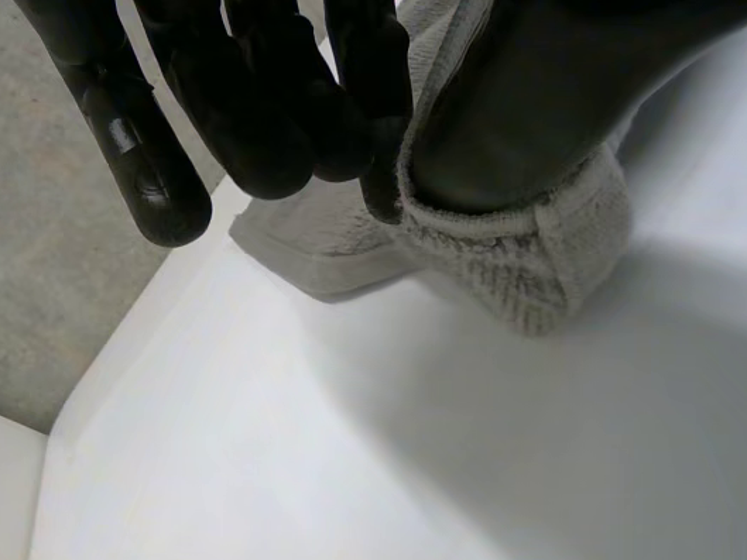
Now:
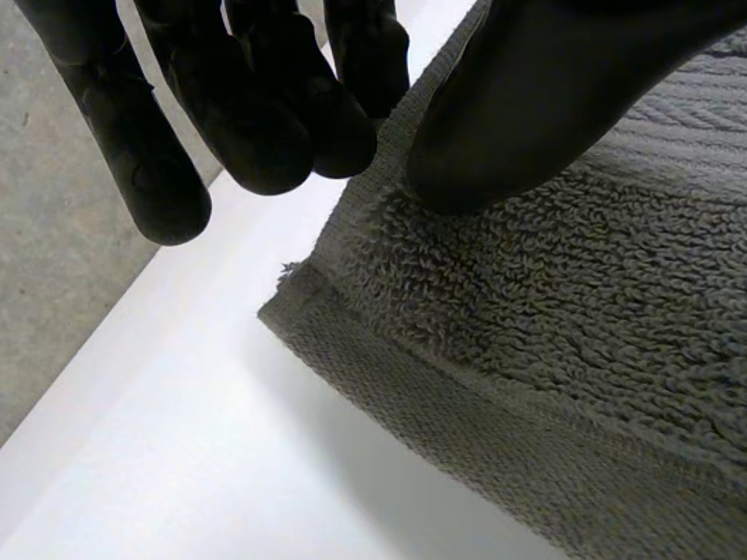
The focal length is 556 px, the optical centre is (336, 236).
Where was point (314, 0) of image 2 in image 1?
[314, 1]
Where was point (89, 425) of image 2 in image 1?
[147, 339]
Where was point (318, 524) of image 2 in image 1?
[261, 360]
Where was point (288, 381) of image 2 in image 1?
[259, 290]
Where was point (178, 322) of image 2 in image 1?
[205, 264]
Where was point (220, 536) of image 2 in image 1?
[215, 380]
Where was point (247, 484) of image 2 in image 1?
[231, 350]
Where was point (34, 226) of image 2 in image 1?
[102, 199]
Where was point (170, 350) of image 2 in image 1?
[198, 283]
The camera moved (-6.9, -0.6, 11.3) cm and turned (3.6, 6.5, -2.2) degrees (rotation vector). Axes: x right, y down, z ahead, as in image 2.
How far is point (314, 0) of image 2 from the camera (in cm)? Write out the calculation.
Same point in image 1: (314, 1)
Lens distortion: small
Without the rotation = (314, 1) rotated by (-3.6, -6.5, 2.2) degrees = (260, 37)
Disparity in x = 260 - 314 = -54 px
Pixels from centre = 260 - 336 = -76 px
Depth = (focal length * move right - pixels from centre * move ahead) / disparity = (556 * (-6.9) - (-76) * 11.3) / (-54) = (-3836.4 - (-858.8)) / (-54) = -2977.6 / (-54) = 55.1 cm
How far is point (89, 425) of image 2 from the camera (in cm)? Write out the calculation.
Same point in image 1: (147, 339)
Lens distortion: small
Without the rotation = (147, 339) rotated by (-3.6, -6.5, 2.2) degrees = (65, 372)
Disparity in y = 372 - 425 = -53 px
Pixels from centre = 372 - 236 = 136 px
Depth = (focal length * move down - pixels from centre * move ahead) / disparity = (556 * (-0.6) - 136 * 11.3) / (-53) = (-333.6 - 1536.8) / (-53) = -1870.4 / (-53) = 35.3 cm
